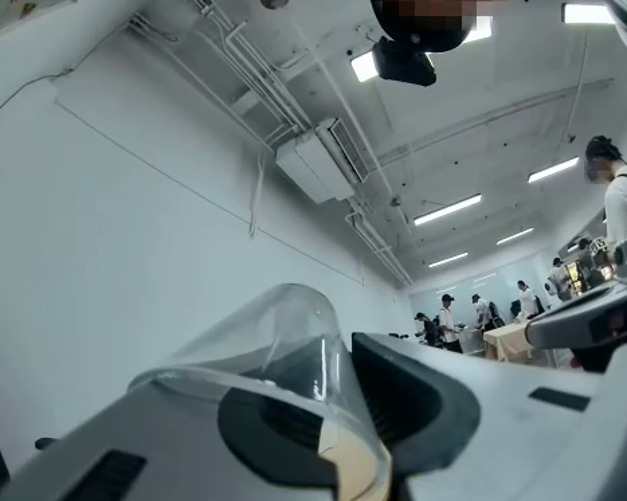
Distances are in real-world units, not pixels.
How far is the point at column 353, row 177 located from the point at column 192, row 195? -> ~1.73 metres
Is the point at column 441, row 78 at less than 0.6 metres from the camera? -> no
Relative to the camera, is the point at column 164, row 235 nearer than the point at column 387, row 104? -> yes
Please compute the straight-line distance between the point at column 508, row 313 and the point at column 387, row 104. -> ~6.11 metres
For this image, determine the depth of the point at column 353, row 177. -> ~2.30 metres
I'd like the distance from the camera to the point at column 381, row 188. -> ~3.55 metres
What's the depth to the point at column 192, row 195? -> ~1.32 metres
